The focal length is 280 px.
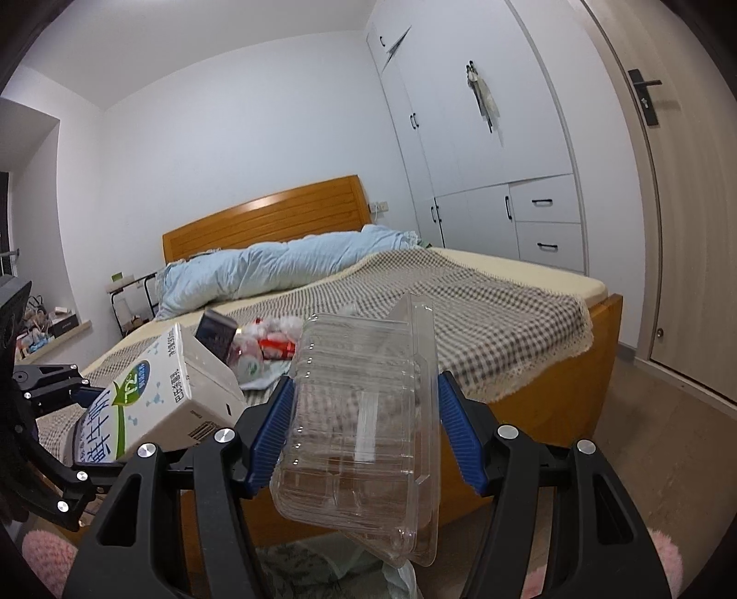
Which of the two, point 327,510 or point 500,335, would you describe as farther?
point 500,335

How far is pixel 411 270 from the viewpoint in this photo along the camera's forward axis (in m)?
0.991

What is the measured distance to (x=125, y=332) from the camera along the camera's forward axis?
1641mm

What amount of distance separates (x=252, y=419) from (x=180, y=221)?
2.589 m

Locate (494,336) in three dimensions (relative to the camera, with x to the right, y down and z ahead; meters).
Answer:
(0.190, 0.047, 0.394)

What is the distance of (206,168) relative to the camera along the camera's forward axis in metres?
1.956

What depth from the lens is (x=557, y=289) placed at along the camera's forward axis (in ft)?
1.643

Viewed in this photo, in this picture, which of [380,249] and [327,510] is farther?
[380,249]

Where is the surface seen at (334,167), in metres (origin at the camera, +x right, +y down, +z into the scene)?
(-0.278, -1.172, 2.222)

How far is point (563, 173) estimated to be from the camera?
2.813 feet

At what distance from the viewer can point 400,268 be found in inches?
41.30

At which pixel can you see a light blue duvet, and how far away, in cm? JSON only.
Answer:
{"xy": [286, 263], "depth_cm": 117.3}

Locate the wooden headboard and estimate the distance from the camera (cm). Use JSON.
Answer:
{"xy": [267, 212], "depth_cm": 212.5}

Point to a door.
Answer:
(681,184)

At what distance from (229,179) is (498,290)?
2.317 m

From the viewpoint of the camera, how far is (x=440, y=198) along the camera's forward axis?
1.944 meters

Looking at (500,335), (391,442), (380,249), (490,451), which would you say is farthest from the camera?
(380,249)

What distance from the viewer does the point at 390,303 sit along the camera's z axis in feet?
2.205

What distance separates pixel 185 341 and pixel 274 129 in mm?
2521

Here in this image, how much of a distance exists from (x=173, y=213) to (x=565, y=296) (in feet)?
8.766

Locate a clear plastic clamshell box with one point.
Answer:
(364,429)
